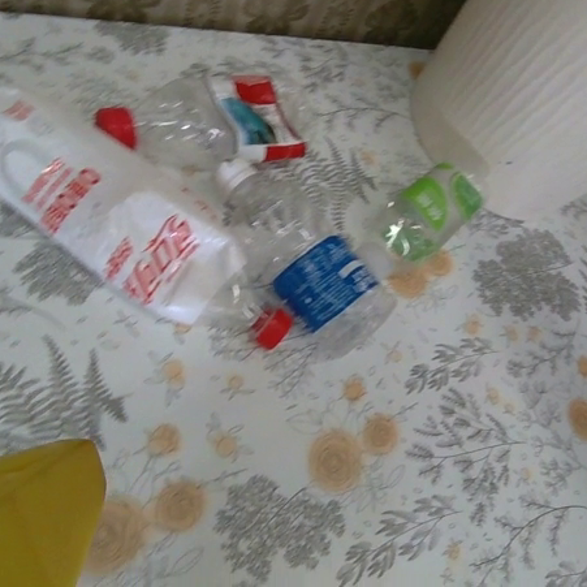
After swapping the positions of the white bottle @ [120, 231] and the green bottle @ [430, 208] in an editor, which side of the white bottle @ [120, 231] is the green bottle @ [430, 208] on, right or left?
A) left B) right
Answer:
A
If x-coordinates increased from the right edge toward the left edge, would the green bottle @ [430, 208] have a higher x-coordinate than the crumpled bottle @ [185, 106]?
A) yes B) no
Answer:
B
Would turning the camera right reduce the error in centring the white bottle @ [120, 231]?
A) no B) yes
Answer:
A
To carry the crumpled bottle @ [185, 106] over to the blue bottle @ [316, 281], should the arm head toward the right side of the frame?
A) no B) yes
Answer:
B
